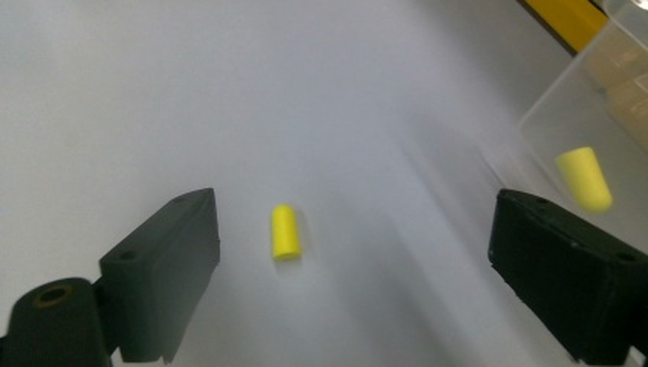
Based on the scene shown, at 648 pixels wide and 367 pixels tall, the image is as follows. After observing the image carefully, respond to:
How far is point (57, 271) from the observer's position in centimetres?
15.0

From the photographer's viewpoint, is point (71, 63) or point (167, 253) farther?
point (71, 63)

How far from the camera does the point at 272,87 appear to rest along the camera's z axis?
188mm

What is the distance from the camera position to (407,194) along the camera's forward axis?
161 millimetres

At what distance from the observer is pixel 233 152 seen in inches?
6.78

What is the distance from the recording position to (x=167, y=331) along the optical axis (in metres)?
0.068

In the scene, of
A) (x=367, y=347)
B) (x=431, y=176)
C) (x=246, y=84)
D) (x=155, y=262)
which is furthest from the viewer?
(x=246, y=84)

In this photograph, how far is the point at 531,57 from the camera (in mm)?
191

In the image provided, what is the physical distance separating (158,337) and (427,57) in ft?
0.622

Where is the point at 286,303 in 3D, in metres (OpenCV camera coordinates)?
(-0.016, 0.052, 0.143)

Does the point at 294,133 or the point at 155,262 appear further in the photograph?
the point at 294,133

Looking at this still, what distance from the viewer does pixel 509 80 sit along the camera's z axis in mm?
185

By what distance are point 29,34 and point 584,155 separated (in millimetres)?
307

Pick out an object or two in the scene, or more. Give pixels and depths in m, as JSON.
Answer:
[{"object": "yellow earplug", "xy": [285, 231], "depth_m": 0.144}]

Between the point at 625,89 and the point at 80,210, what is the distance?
0.272m

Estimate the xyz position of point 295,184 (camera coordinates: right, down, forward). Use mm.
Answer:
(-14, 1, 164)

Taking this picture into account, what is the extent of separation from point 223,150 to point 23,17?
17.3 cm

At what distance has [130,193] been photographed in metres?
0.164
